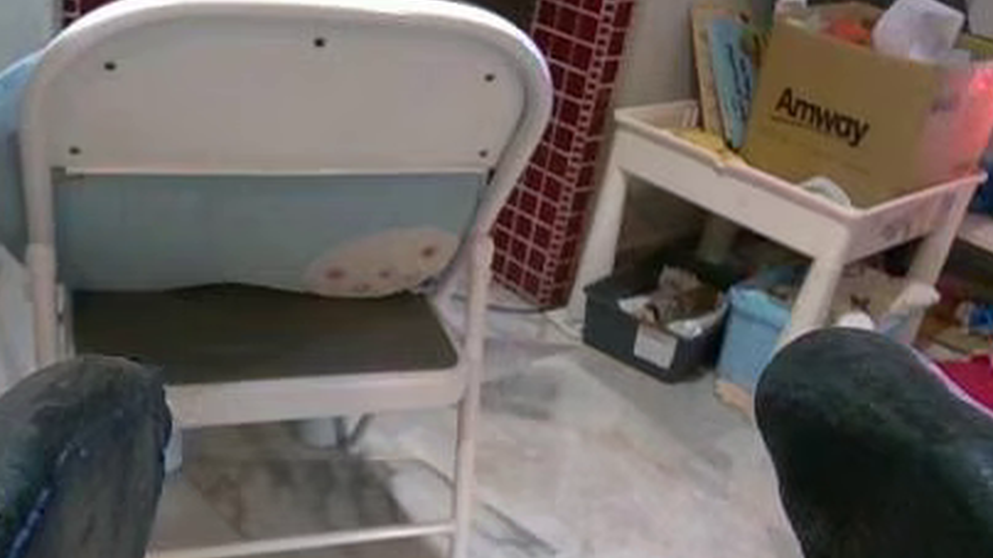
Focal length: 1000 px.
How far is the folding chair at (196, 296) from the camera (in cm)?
94.0
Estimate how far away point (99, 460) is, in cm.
7.9
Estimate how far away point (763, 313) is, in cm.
165.7
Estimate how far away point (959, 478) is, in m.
0.07
